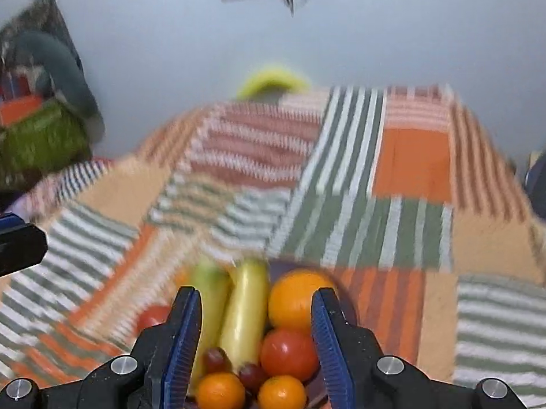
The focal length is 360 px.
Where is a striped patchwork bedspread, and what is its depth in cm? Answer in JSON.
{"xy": [379, 199], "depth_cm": 45.4}
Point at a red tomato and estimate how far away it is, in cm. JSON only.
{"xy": [290, 352], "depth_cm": 25.9}
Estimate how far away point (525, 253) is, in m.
0.349
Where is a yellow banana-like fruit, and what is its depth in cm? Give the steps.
Location: (245, 314)
Edge pixels: (225, 311), (266, 319)
Size in the image = √((266 − 225)² + (319 − 311)²) = 42 px
Actual size ≈ 3.5 cm
Distance from the camera = focal length × actual size ÷ size in the image = 360 × 3.5 ÷ 42 = 30.0 cm
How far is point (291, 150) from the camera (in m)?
0.570
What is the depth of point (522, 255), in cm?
34.6
